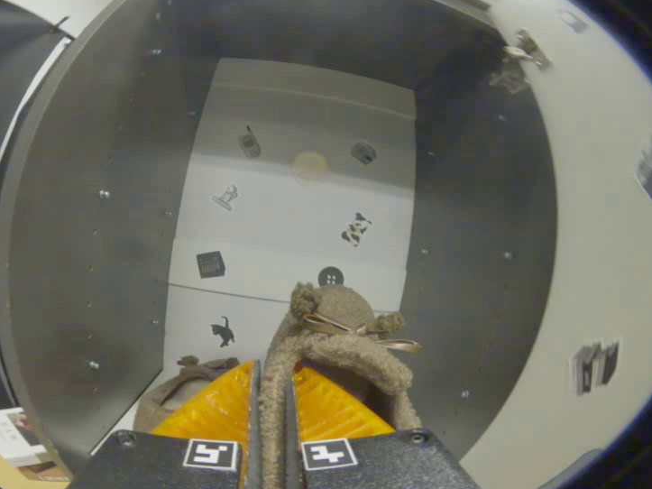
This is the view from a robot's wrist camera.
In camera coordinates, the spot at pixel (231, 312) has a depth of 36.4cm.
In camera coordinates, the open shoe cabinet seen at (105, 217) has a depth of 18.4cm.
In camera coordinates, the spot at pixel (436, 424) has a depth of 23.8cm.
In camera coordinates, the spot at pixel (155, 143) has a depth of 24.6cm.
In camera coordinates, the spot at pixel (114, 364) has a depth of 20.7cm.
In camera coordinates, the spot at pixel (105, 382) has a depth of 18.3cm.
The photo places the spot at pixel (477, 269) at a depth of 27.4cm.
Along the camera's viewing axis, the spot at pixel (457, 172) is 32.9cm out.
